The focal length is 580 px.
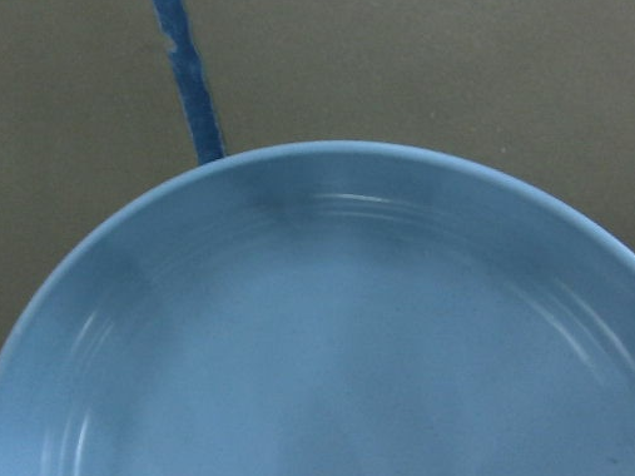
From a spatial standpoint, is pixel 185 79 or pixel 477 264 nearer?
pixel 477 264

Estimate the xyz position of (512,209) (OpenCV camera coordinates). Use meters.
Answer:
(0.047, -0.007, 0.142)

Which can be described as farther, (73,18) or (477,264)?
(73,18)

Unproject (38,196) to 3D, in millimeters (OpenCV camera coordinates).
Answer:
(-92, -14, 187)

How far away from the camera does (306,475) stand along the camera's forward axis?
16.4cm

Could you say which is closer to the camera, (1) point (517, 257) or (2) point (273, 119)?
(1) point (517, 257)

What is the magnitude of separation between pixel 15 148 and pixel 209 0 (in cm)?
8.1

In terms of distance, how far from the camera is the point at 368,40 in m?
0.172

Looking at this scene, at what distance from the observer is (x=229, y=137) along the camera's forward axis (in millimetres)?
177

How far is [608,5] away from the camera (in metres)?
0.162

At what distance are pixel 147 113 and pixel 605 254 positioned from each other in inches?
5.37

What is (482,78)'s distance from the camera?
16.6cm

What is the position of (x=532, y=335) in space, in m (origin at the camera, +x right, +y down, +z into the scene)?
(0.057, 0.026, 0.155)

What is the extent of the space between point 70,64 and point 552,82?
0.490ft

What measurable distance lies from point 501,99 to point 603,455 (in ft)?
0.321

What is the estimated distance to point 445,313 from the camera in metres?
0.160

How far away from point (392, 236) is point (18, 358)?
10.9cm

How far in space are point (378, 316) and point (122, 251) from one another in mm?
74

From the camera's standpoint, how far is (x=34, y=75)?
18.9 centimetres

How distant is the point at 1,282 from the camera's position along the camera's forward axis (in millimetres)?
187

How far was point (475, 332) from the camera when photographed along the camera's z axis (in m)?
0.158
